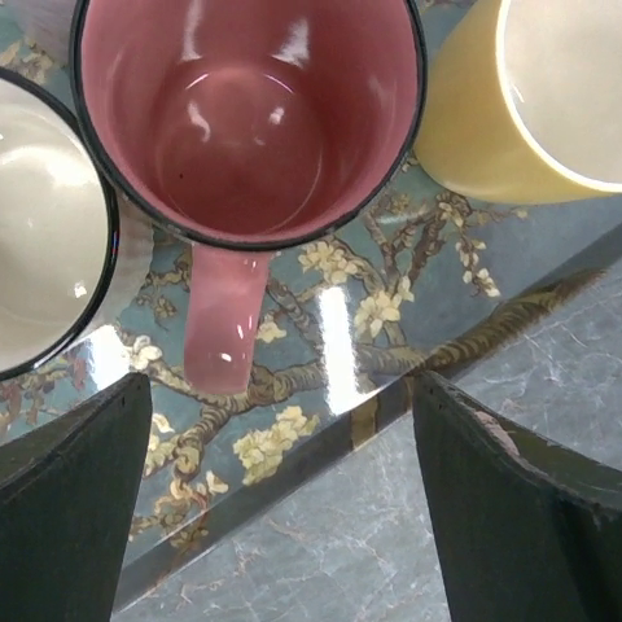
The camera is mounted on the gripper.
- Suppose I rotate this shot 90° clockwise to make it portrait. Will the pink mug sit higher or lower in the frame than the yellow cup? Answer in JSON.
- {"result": "higher"}
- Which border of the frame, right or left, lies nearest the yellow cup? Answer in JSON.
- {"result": "right"}
